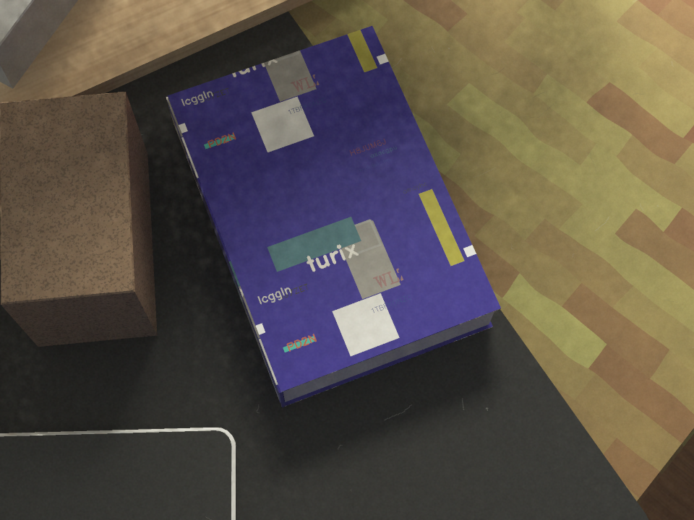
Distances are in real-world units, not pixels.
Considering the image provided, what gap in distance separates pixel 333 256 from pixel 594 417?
0.542 ft

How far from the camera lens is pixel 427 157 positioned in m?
0.657

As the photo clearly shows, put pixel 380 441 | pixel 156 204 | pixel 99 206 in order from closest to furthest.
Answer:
pixel 99 206 < pixel 380 441 < pixel 156 204

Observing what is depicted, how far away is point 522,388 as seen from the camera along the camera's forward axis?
0.651 meters

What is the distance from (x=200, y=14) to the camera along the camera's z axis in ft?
2.334

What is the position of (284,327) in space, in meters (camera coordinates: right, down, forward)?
(-0.032, 0.035, 0.624)

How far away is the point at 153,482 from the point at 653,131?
34.7 cm

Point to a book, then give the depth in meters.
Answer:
(331, 214), 0.645 meters

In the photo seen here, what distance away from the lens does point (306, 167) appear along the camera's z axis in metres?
0.654

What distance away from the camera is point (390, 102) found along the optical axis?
2.191 feet

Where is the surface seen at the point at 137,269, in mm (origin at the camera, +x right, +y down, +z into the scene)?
(-105, 5, 603)

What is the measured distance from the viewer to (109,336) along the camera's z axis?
2.136 ft

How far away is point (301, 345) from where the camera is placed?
621 millimetres

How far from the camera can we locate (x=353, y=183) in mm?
651

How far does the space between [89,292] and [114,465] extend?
101 mm

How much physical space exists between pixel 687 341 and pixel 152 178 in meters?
0.314

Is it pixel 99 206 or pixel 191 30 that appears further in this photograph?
pixel 191 30

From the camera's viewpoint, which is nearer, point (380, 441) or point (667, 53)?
point (380, 441)
